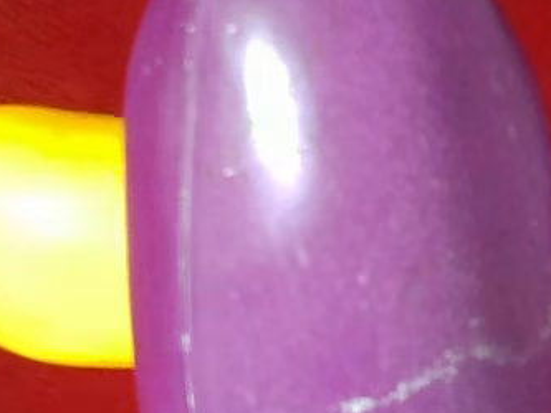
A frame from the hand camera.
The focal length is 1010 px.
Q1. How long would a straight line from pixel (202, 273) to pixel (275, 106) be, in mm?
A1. 17 millimeters

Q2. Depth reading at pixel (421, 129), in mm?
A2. 93 millimeters

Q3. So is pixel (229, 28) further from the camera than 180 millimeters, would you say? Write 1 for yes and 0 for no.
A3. 0

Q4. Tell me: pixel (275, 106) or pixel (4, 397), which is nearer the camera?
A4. pixel (275, 106)

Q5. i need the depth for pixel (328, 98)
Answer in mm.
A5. 92 millimeters

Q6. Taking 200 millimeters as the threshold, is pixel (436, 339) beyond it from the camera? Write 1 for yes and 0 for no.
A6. 0

